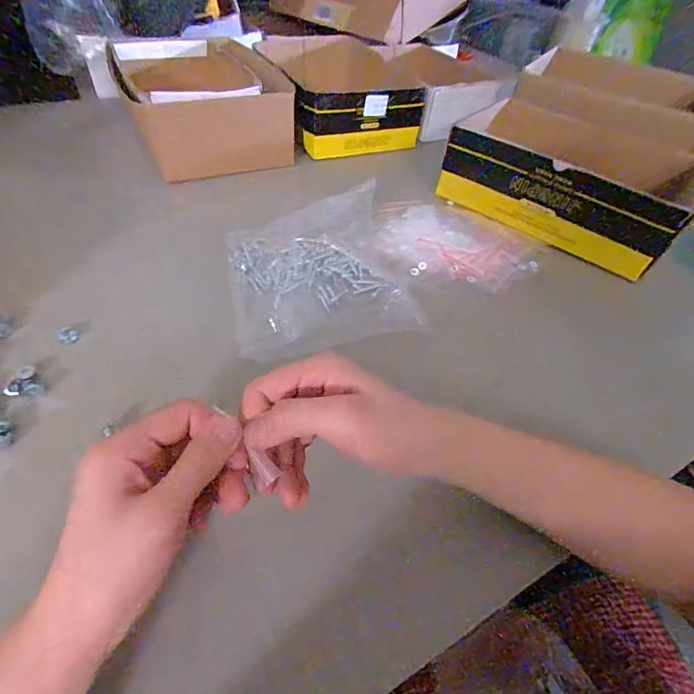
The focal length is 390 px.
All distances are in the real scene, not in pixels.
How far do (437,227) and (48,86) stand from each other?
77.0 cm

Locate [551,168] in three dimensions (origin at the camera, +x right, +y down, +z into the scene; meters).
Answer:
(0.260, -0.227, 0.500)

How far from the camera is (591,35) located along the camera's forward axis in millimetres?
1026

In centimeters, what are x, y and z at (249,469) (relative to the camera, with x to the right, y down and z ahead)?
(-5.8, 7.3, 23.5)

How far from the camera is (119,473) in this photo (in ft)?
0.65

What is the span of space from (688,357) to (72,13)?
1.13 metres

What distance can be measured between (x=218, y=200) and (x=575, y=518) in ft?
2.07

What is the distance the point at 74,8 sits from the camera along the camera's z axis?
672 millimetres

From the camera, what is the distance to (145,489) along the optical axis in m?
0.20

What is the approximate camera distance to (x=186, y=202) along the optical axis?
2.029 feet

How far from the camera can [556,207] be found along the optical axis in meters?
0.52

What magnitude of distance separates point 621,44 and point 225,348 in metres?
1.63

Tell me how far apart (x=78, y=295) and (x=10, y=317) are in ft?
0.21

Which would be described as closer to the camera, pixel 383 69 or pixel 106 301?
pixel 106 301

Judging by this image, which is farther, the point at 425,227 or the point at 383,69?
the point at 383,69

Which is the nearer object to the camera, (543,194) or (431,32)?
(543,194)

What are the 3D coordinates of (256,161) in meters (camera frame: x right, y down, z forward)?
(-0.145, -0.297, 0.632)

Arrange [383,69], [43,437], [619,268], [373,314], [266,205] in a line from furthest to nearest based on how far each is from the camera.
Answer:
[383,69], [266,205], [619,268], [373,314], [43,437]

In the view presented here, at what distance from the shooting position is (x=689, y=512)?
0.27m

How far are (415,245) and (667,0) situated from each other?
1.33 m

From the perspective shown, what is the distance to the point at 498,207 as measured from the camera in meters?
0.55

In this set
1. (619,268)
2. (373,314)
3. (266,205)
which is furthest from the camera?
(266,205)

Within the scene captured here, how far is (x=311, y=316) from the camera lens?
1.396 ft
